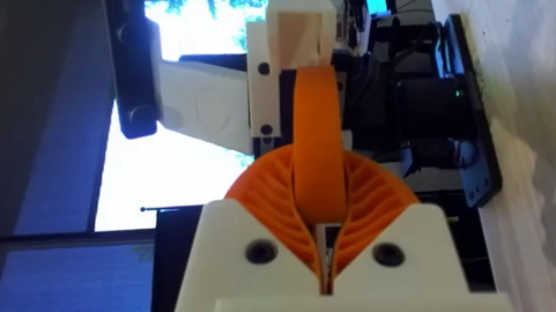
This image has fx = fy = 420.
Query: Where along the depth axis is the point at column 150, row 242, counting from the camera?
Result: Depth: 102.9 in.
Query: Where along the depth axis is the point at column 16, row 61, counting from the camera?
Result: Depth: 124.2 in.
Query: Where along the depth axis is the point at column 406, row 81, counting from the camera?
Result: Depth: 16.0 in.
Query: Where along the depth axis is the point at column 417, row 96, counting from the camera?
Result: Depth: 15.5 in.
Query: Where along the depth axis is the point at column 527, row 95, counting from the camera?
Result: Depth: 11.7 in.
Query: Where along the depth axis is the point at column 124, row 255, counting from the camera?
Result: Depth: 102.0 in.
